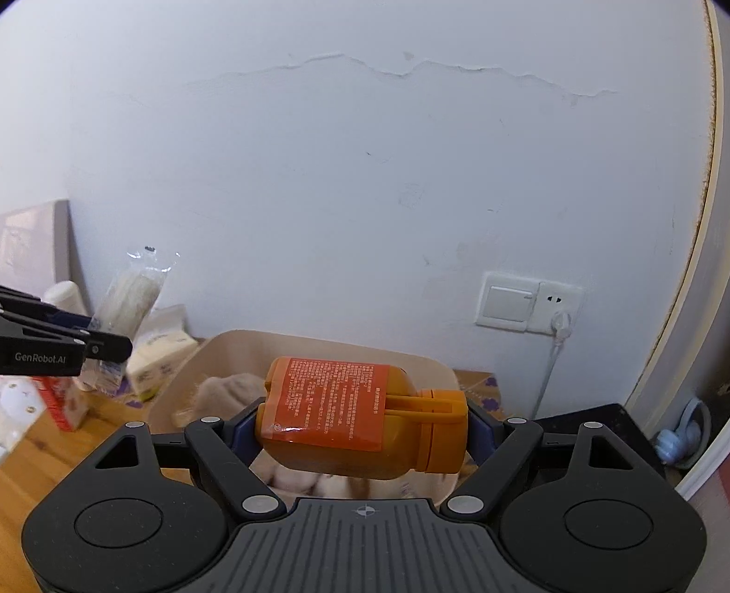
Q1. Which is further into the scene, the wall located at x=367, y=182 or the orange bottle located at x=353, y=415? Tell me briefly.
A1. The wall.

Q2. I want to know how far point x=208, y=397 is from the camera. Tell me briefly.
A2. Estimated at 32.3cm.

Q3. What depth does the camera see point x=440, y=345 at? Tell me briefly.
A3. 54.5cm or so.

